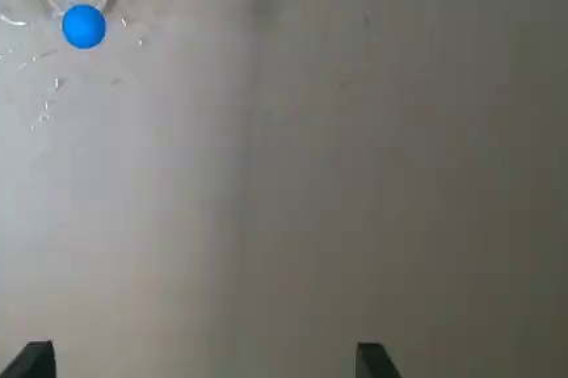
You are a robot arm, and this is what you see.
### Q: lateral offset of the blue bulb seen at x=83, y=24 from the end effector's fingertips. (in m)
Left by 0.111 m

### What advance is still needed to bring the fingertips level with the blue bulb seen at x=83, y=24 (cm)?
25.2 cm

